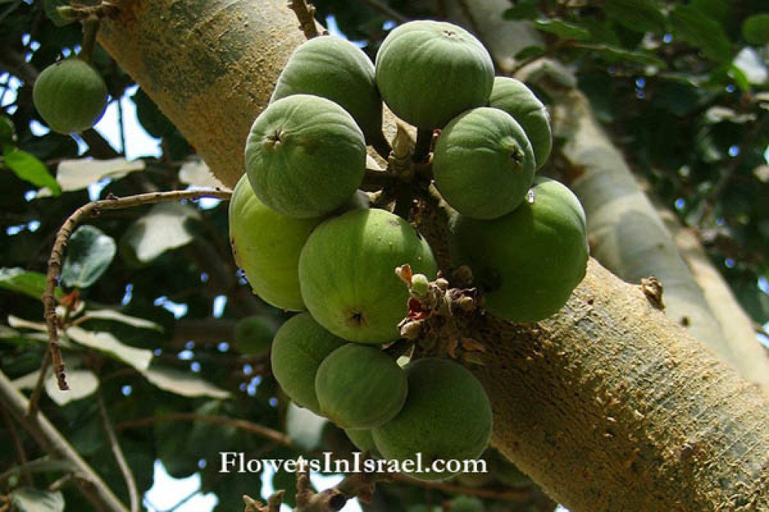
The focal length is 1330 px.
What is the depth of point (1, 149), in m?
0.54
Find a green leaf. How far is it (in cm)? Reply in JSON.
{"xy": [91, 172], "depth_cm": 54.4}
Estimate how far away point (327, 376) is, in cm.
29.9
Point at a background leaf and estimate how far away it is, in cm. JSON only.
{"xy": [110, 347], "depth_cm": 52.2}
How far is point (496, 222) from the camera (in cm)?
30.6
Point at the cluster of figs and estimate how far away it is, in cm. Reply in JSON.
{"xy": [367, 242], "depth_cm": 29.0}
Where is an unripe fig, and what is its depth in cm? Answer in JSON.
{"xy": [526, 254], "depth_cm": 30.2}
